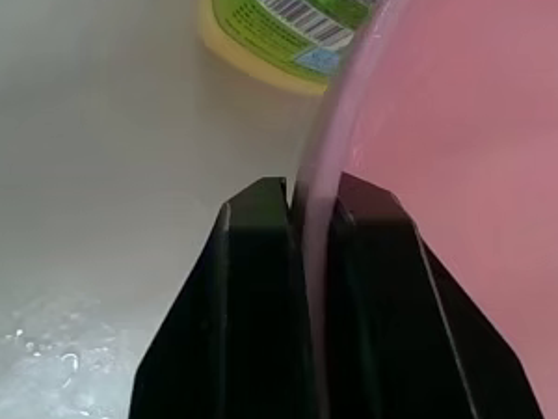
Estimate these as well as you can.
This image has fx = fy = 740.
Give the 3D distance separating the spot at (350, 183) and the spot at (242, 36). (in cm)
They're about 15 cm apart.
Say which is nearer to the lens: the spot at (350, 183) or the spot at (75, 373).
The spot at (350, 183) is in front.
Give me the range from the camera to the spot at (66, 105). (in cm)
26 cm.
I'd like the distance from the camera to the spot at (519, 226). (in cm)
Looks like 14 cm.
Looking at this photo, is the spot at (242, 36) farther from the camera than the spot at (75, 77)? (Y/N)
N
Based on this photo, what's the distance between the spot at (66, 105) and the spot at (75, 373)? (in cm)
Around 9 cm.
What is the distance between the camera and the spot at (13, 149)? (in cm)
Its depth is about 25 cm.
